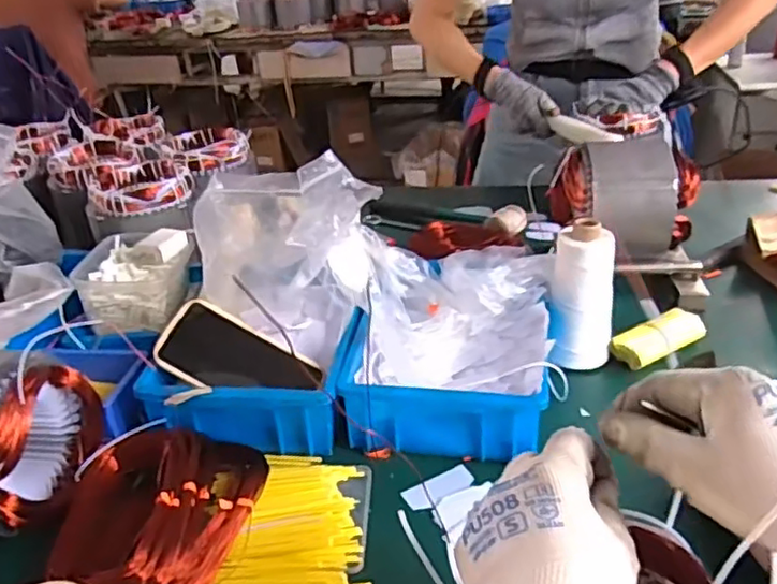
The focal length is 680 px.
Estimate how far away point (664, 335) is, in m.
0.78
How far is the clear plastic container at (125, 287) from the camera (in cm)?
85.4
